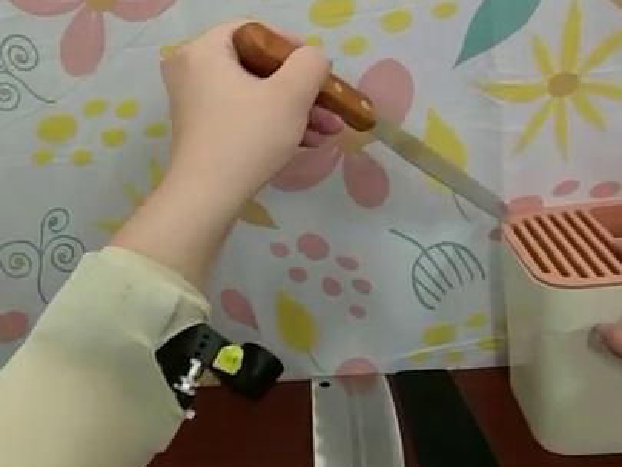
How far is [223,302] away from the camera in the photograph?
2.425ft

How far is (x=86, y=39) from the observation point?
589mm

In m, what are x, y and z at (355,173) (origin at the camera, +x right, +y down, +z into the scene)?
(0.038, -0.060, 0.663)

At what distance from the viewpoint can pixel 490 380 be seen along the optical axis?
2.562 ft

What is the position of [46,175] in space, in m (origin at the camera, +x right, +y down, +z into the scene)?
(-0.247, -0.060, 0.650)

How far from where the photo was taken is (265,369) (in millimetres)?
386

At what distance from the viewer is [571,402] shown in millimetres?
651

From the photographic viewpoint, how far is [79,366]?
320 millimetres

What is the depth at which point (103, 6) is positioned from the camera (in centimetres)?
57.7

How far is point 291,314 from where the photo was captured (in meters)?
0.752

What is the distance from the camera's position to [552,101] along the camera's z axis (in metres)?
0.636
